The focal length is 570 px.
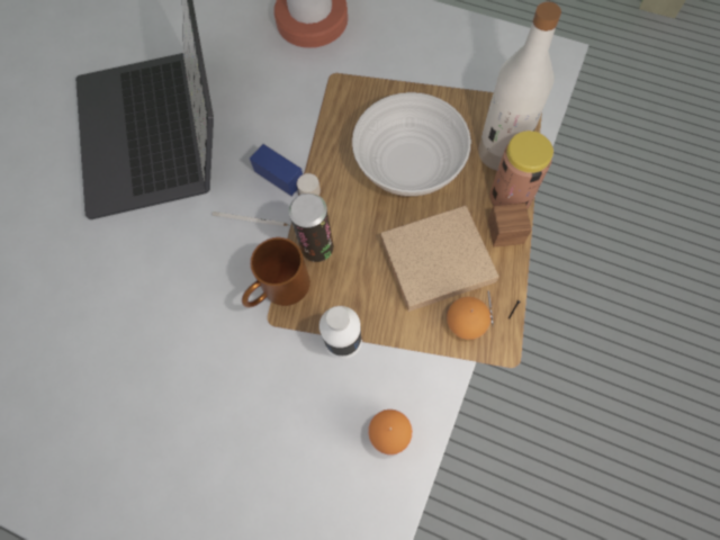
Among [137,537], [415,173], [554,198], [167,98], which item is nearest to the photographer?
[137,537]

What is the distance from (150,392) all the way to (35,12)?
2.670 feet

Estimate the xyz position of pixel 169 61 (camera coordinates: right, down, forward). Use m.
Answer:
(-0.351, -0.384, 1.057)

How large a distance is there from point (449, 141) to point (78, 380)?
68.9 cm

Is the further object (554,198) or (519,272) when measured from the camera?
(554,198)

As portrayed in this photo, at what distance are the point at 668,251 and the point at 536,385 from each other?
0.624 meters

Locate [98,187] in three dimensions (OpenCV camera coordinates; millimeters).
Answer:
(-438, -139, 962)

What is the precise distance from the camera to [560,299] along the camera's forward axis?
176.9cm

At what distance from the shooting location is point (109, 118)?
3.327 ft

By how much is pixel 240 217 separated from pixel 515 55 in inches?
18.97

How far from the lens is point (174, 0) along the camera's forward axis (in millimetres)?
1129

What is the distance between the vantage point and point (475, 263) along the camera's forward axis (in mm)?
870

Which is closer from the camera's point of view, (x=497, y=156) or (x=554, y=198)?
(x=497, y=156)

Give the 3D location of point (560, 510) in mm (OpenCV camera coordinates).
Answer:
(542, 648, 1549)

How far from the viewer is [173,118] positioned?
3.306 ft

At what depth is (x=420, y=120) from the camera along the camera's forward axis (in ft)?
3.186

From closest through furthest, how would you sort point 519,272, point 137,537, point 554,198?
point 137,537 < point 519,272 < point 554,198

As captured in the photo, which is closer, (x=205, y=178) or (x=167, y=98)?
(x=205, y=178)

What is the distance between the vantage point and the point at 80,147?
0.995 m

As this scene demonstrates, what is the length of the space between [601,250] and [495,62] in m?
0.990

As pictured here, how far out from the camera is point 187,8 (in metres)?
0.889

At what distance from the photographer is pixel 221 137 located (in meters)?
1.005

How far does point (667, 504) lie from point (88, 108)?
5.527 ft
